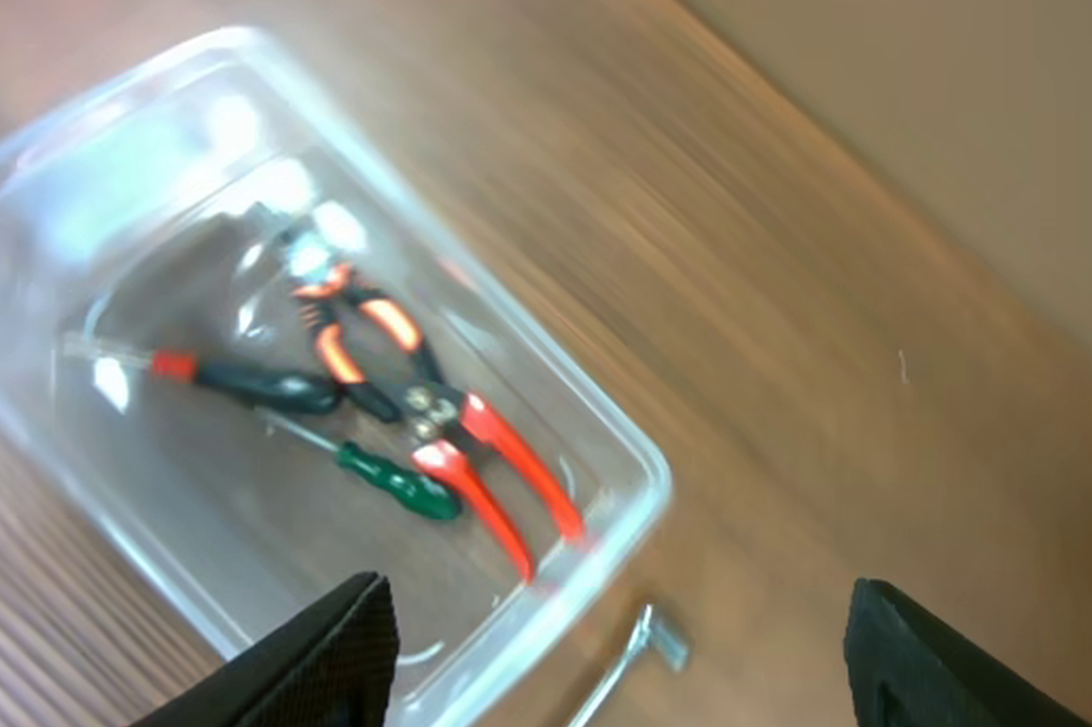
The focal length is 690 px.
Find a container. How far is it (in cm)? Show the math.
Pixel: (102, 253)
Edge pixels: (34, 124), (538, 660)
Apparent size = √((538 - 34)² + (660 - 124)²) = 736 px
Real size ≈ 41.4 cm
Depth = focal length × real size / apparent size = 690 × 41.4 / 736 = 38.8 cm
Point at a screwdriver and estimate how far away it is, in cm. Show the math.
Pixel: (295, 391)
Edge pixels: (63, 353), (342, 399)
Apparent size = √((342 - 63)² + (399 - 353)²) = 283 px
Real size ≈ 14.4 cm
Depth = focal length × real size / apparent size = 690 × 14.4 / 283 = 35.1 cm
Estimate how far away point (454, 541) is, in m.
0.381
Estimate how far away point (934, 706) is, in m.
0.070
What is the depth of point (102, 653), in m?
0.332
